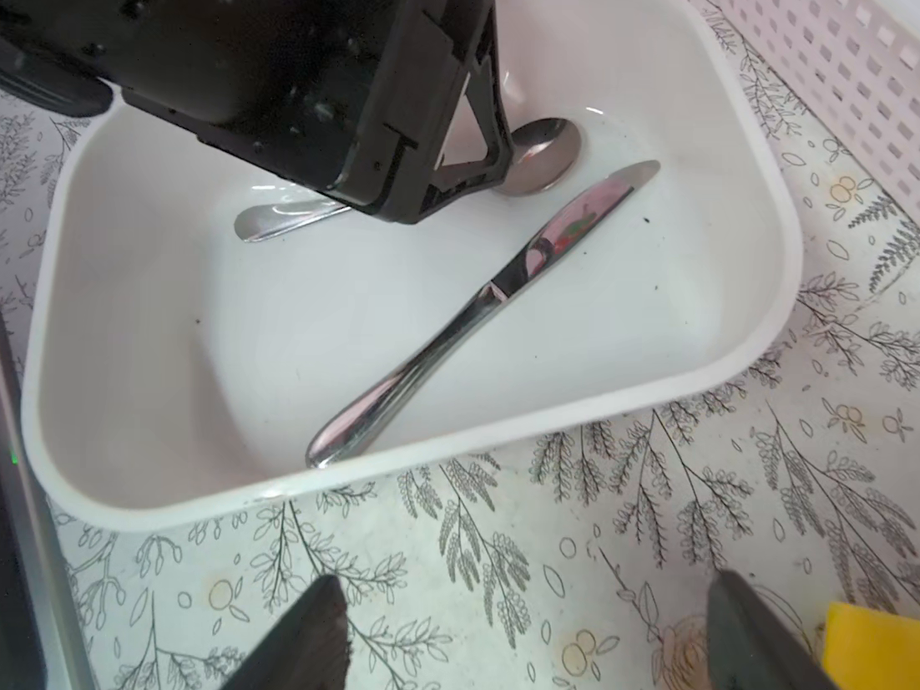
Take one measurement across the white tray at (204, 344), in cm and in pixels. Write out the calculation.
Actual size: about 24.1 cm
Opposite edges: (31, 336), (766, 146)
Apparent size = sqrt((766 - 31)^2 + (336 - 146)^2) = 759 px
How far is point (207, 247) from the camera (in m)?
0.26
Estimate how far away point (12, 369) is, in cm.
25.0
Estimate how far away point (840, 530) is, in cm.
19.8
